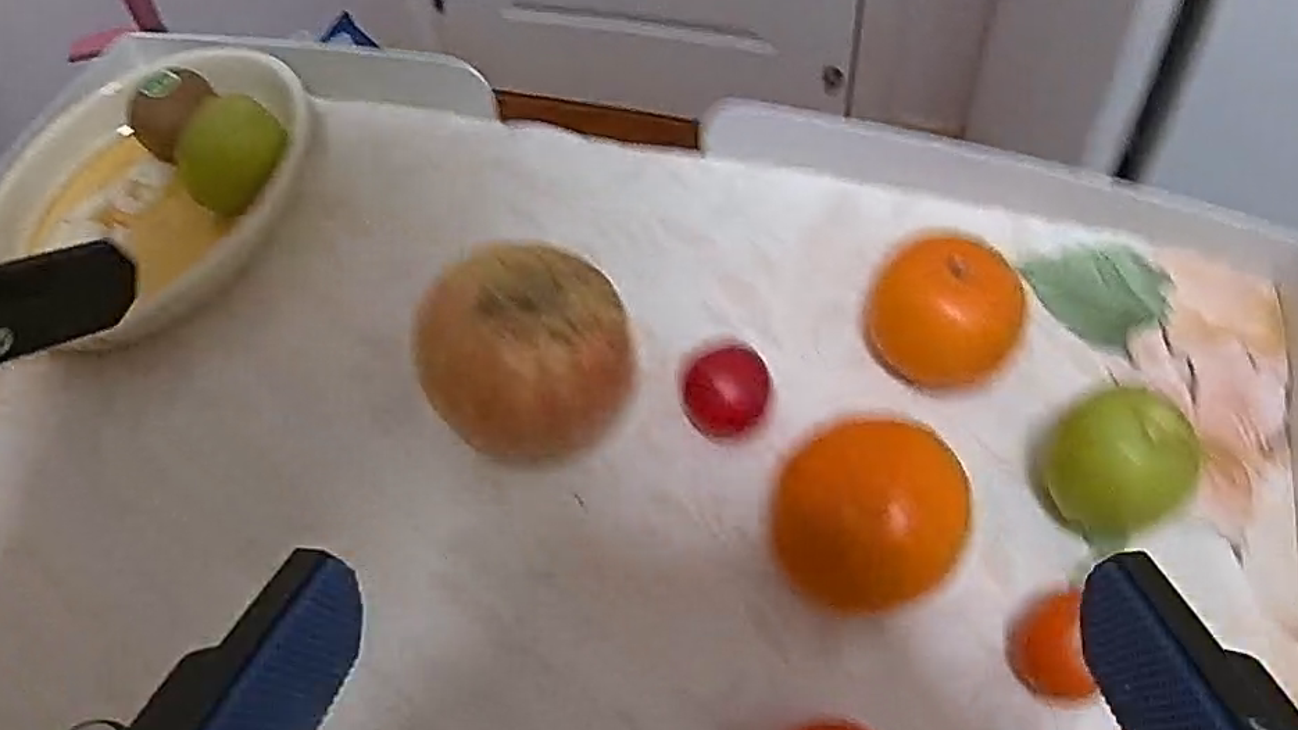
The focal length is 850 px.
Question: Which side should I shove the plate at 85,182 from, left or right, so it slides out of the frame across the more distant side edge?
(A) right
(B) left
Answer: (B) left

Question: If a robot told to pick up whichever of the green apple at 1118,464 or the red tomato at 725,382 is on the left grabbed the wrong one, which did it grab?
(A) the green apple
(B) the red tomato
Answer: (A) the green apple

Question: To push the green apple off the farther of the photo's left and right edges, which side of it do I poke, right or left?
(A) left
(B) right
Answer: (B) right

